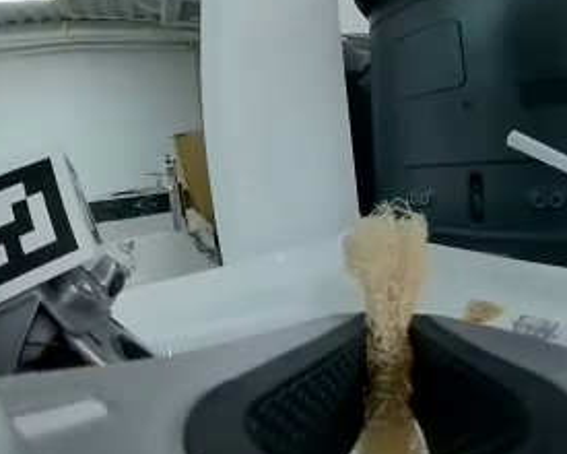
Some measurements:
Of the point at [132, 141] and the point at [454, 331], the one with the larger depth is the point at [132, 141].
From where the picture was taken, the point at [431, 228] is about 52.9 cm away.
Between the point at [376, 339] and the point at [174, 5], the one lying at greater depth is the point at [174, 5].
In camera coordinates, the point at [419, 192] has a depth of 53.7 cm.
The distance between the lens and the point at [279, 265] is 49.7 cm.
